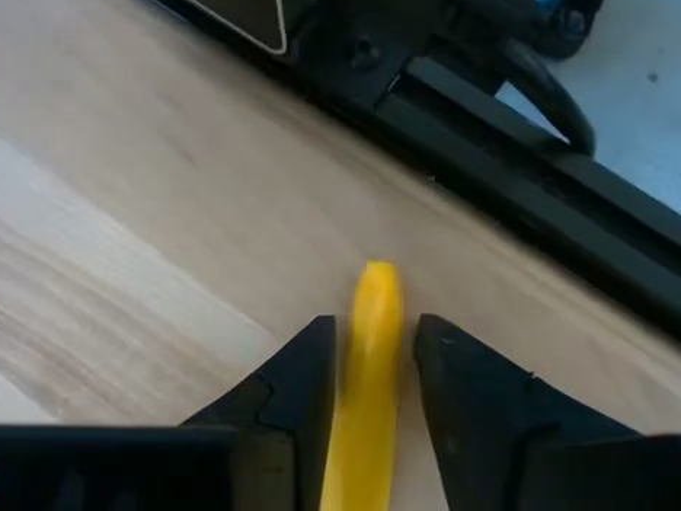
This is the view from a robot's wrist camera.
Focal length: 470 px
Query: From the end effector's own viewpoint, up or down to point at the black frame rail located at (594,206)?
Result: up
Query: Need to know: does aligning with the black frame rail located at (594,206) require a leftward move of the jaws? Yes or no?
Result: no
Query: In the wrist camera, up or down from the end effector centerline, how far is the short orange-yellow carrot-like stick located at (367,380)? Measure in mm. Roughly is fine.
Result: down: 7
Query: What's the remaining forward stroke to the black frame rail located at (594,206)? Measure in mm. Roughly is fine. Digits only.
Result: 13
Query: The short orange-yellow carrot-like stick located at (367,380) is how far from the camera? Measure in mm. Roughly is fine. Digits only.
Result: 104
Query: Sideways adjustment for the short orange-yellow carrot-like stick located at (367,380)? Measure in mm. Roughly is fine.
Result: left: 3
